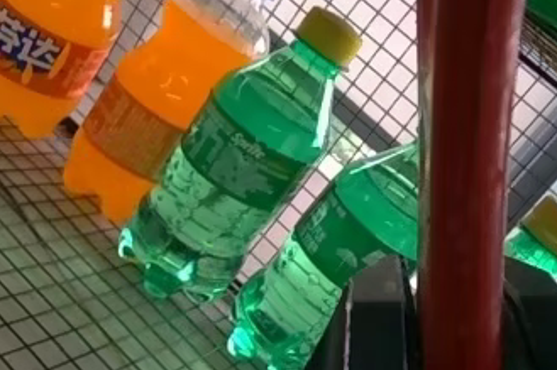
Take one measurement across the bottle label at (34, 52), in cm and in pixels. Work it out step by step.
Real size: about 3.2 cm
Edges: (18, 83), (46, 30)
Apparent size = sqrt((46 - 18)^2 + (83 - 30)^2) = 60 px
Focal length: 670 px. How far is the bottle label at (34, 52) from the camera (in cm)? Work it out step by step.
Distance from the camera = focal length * real size / apparent size = 670 * 3.2 / 60 = 35.7 cm
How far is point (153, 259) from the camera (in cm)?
33.5
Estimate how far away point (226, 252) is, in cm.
33.2
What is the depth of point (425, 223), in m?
0.062
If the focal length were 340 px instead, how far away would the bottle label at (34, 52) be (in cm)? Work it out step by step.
Distance from the camera = focal length * real size / apparent size = 340 * 3.2 / 60 = 18.1 cm
